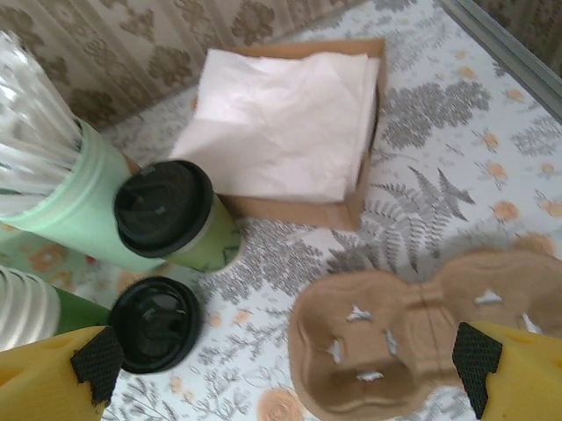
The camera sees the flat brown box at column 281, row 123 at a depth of 379 mm.
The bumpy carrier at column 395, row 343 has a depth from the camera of 281 mm.
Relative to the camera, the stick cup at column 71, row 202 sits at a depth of 272 mm.
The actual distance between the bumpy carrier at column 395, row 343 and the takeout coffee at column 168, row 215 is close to 211 mm.
